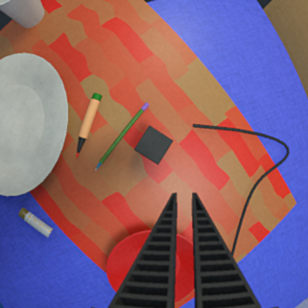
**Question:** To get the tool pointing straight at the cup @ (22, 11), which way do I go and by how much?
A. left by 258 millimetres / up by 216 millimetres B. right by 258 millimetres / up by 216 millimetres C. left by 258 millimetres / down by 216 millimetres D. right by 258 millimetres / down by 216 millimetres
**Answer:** A

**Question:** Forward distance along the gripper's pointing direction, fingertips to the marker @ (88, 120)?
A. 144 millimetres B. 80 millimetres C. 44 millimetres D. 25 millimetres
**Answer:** A

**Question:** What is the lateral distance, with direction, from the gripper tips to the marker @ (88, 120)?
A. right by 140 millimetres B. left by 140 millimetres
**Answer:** B

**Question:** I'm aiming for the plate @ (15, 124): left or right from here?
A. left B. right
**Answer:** A

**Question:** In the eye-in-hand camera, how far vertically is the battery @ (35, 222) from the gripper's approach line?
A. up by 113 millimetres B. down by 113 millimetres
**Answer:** B

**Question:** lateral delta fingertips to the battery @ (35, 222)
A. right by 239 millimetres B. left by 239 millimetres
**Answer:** B

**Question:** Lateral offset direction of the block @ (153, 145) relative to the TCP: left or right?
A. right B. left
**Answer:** B

